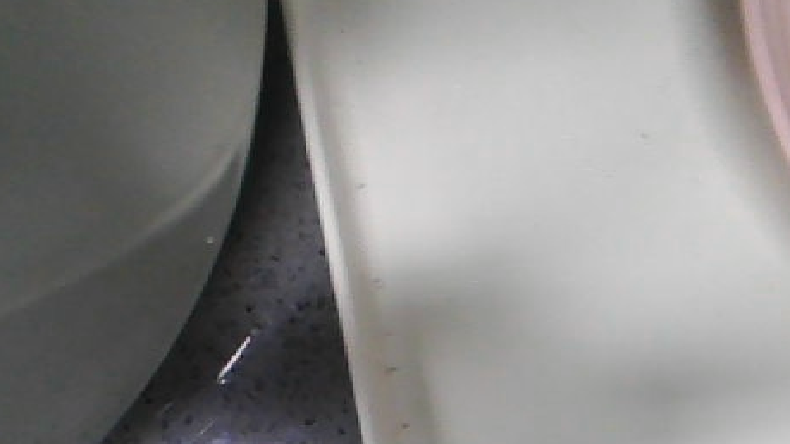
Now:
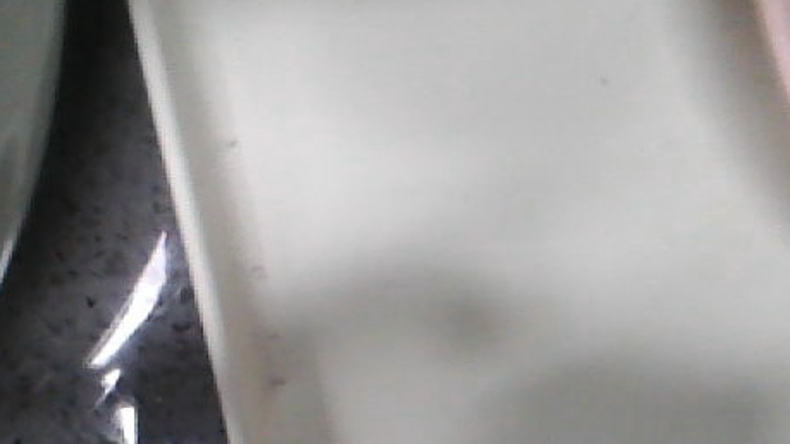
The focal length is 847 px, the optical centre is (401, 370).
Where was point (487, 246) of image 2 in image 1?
[554, 263]
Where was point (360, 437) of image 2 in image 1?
[454, 415]
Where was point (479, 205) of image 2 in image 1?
[548, 232]
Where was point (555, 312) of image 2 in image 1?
[608, 314]
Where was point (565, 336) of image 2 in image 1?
[617, 333]
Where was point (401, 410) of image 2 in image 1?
[487, 393]
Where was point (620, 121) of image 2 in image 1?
[656, 166]
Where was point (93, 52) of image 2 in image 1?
[261, 123]
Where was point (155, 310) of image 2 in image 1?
[296, 315]
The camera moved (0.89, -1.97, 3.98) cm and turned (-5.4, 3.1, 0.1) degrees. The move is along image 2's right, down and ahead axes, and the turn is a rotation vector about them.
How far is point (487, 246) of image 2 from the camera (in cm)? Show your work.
In image 1: (554, 263)
Lens distortion: small
Corrected for the turn = (554, 263) rotated by (5.4, -3.1, -0.1) degrees = (509, 182)
Parallax in y = 182 − 246 = -64 px
Pixels from centre = 182 − 370 = -188 px
Depth = (focal length × move down − pixels from centre × move ahead) / parallax = (847 × (-1.97) − (-188) × 3.98) / (-64) = (-1668.59 − (-748.24)) / (-64) = -920.35 / (-64) = 14.4 cm
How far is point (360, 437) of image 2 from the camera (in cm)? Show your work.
In image 1: (454, 415)
Lens distortion: small
Corrected for the turn = (454, 415) rotated by (5.4, -3.1, -0.1) degrees = (408, 335)
Parallax in y = 335 − 437 = -102 px
Pixels from centre = 335 − 370 = -35 px
Depth = (focal length × move down − pixels from centre × move ahead) / parallax = (847 × (-1.97) − (-35) × 3.98) / (-102) = (-1668.59 − (-139.3)) / (-102) = -1529.29 / (-102) = 15.0 cm
